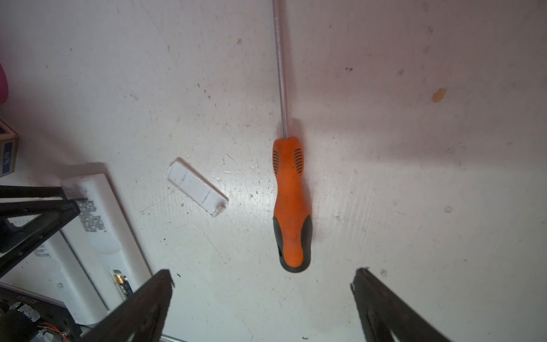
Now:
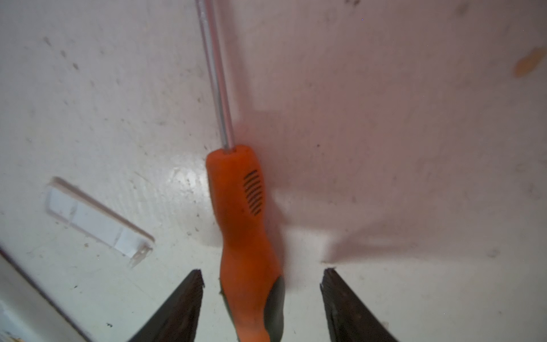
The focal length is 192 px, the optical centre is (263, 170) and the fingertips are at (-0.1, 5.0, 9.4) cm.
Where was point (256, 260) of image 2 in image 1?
[297, 200]
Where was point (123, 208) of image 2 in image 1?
[214, 177]
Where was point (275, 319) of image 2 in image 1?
[306, 244]
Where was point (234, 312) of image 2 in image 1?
[283, 230]
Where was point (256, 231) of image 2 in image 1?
[298, 182]
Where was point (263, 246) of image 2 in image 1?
[301, 193]
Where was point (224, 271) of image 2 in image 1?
[278, 206]
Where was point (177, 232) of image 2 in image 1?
[244, 194]
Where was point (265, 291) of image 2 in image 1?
[302, 218]
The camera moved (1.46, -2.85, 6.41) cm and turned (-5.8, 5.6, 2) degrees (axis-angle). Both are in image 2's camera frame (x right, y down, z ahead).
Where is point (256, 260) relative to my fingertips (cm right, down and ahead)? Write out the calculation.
Match in image 1: (297, 200)
Lens distortion: small
With the camera's turn undone = (297, 200) rotated by (5.8, -5.6, -2) degrees = (278, 179)
Shift in y = 179 - 260 = -81 px
Pixels from centre = 179 - 170 = 9 px
Depth = (focal length × move down - pixels from centre × move ahead) / shift = (192 × (-2.85) - 9 × 6.41) / (-81) = (-547.2 - 57.69) / (-81) = -604.89 / (-81) = 7.5 cm
Right of the camera ≈ -0.3 cm
Down from the camera ≈ 3.3 cm
Offset = (right, down, depth) - fingertips = (-0.3, 3.3, 7.5) - (-0.1, 5.0, 9.4) = (-0.2, -1.7, -1.9) cm
Between the fingers? no
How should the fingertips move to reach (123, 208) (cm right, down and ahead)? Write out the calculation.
Match in image 1: (214, 177)
Lens distortion: small
With the camera's turn undone = (214, 177) rotated by (5.8, -5.6, -2) degrees = (193, 160)
Shift in x = 193 - 123 = 70 px
Pixels from centre = 193 - 263 = -70 px
Depth = (focal length × move right - pixels from centre × move ahead) / shift = (192 × 1.46 - (-70) × 6.41) / 70 = (280.32 - (-448.7)) / 70 = 729.02 / 70 = 10.4 cm
Right of the camera ≈ -7.5 cm
Down from the camera ≈ 1.9 cm
Offset = (right, down, depth) - fingertips = (-7.5, 1.9, 10.4) - (-0.1, 5.0, 9.4) = (-7.4, -3.1, 1.0) cm
Between the fingers? no
